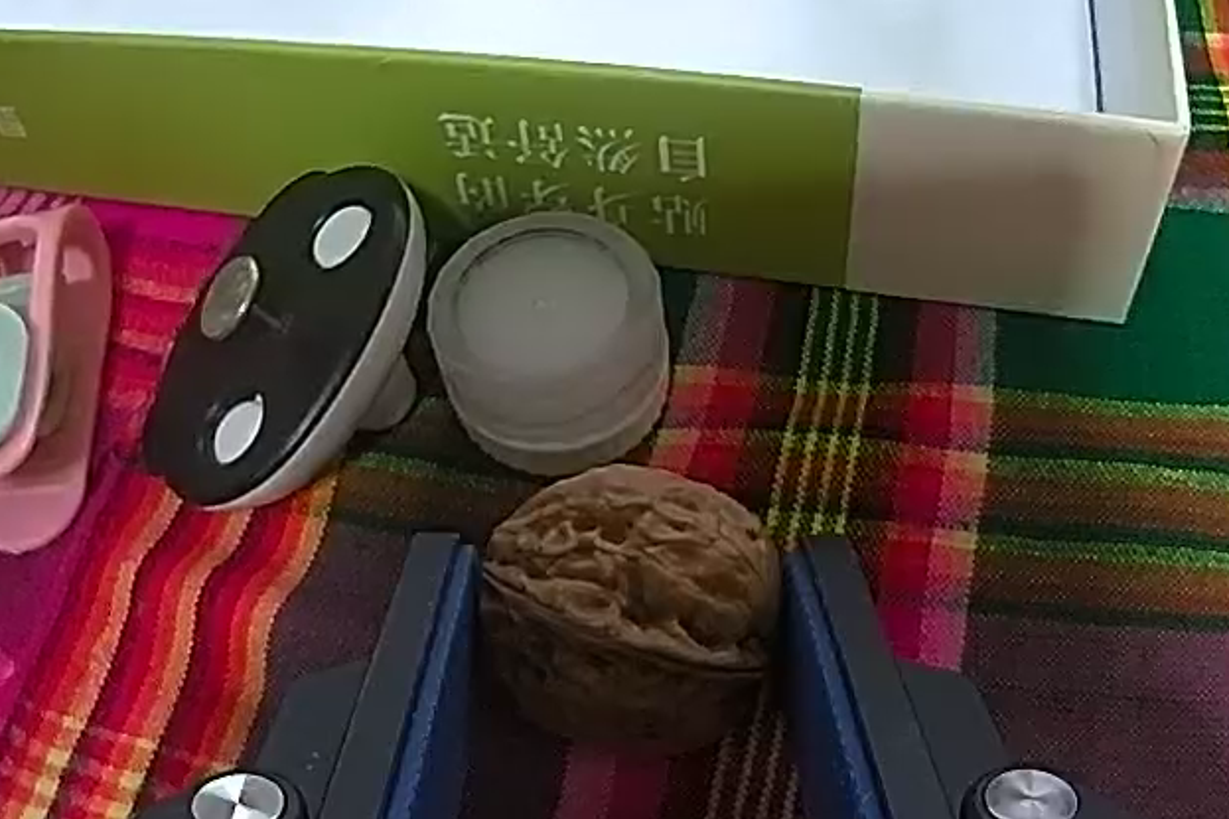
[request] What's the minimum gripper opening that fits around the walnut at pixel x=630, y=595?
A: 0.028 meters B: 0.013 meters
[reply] A
